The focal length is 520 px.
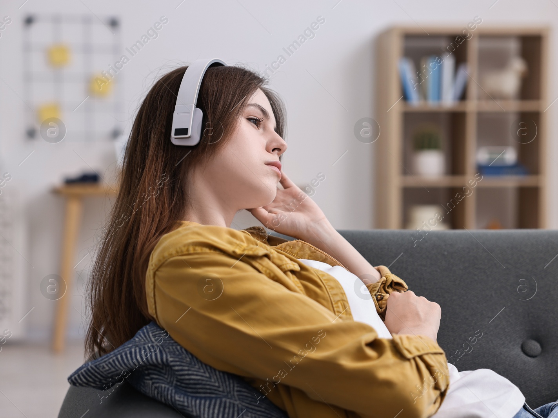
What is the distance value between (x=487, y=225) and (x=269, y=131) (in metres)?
2.80

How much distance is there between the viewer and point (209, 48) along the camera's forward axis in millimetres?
3220

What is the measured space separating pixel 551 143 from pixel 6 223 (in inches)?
136

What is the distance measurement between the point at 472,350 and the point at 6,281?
8.86 ft

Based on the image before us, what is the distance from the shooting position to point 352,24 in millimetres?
3345

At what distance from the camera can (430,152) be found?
3175 millimetres

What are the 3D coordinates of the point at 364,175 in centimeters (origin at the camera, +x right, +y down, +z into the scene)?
(56, -22, 340)

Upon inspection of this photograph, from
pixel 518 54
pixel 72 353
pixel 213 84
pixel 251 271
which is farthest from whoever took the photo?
pixel 518 54

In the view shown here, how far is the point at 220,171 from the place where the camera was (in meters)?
0.94

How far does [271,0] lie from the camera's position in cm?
328

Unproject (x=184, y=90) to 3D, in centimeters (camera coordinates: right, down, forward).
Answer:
(-17, -21, 93)

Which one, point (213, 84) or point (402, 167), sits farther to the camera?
point (402, 167)

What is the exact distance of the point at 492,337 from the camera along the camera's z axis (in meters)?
1.14

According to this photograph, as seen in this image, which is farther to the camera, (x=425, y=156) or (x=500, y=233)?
(x=425, y=156)

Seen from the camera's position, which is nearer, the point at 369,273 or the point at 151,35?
the point at 369,273

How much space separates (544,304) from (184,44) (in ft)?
8.69

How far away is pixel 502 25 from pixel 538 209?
115 centimetres

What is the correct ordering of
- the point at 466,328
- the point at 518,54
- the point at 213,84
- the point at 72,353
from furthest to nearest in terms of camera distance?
the point at 518,54
the point at 72,353
the point at 466,328
the point at 213,84

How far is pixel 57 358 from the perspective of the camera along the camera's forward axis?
2737 mm

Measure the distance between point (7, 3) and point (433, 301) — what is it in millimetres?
3083

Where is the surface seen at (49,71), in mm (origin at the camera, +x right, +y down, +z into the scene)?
(-1373, -822, 3143)

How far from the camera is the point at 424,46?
3329 millimetres

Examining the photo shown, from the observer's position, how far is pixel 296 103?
3.32 metres
